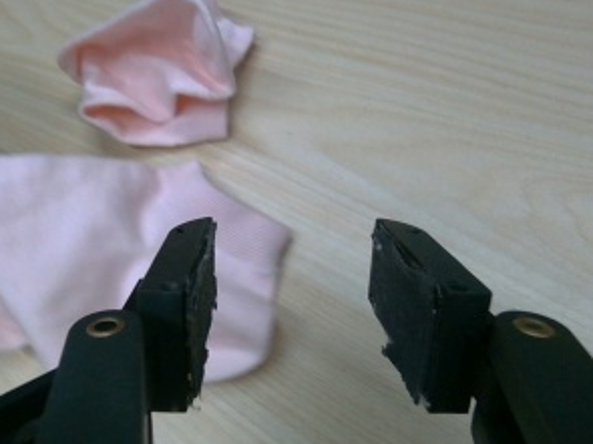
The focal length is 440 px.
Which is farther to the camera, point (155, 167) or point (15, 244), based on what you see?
point (155, 167)

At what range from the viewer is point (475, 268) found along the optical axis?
0.502 feet

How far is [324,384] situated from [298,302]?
0.095ft

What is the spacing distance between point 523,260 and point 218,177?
0.388 ft

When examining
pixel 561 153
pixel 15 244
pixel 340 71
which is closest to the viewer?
pixel 15 244

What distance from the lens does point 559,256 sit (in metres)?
0.15

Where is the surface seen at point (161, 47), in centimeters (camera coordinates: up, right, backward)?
(7.5, -5.8, -18.3)

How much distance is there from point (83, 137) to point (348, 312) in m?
0.15

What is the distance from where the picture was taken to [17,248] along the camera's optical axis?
0.14 meters

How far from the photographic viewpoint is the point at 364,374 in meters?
0.14

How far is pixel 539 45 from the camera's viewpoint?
0.19m

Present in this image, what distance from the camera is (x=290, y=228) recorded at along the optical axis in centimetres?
16.9

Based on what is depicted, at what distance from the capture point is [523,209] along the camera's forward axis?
0.16 metres

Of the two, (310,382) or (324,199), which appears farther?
(324,199)

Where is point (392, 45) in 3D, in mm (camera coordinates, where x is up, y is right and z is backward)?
(81, 44, -206)

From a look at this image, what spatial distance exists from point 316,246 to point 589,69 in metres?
0.13

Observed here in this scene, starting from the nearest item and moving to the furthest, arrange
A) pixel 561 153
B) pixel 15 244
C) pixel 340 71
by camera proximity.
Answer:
1. pixel 15 244
2. pixel 561 153
3. pixel 340 71

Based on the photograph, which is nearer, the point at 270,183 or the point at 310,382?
the point at 310,382

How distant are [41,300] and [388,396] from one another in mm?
118

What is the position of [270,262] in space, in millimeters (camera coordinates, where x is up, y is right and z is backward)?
(-15, -10, -164)

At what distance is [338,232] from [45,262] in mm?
106

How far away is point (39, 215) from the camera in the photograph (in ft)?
0.48

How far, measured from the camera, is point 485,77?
190 millimetres
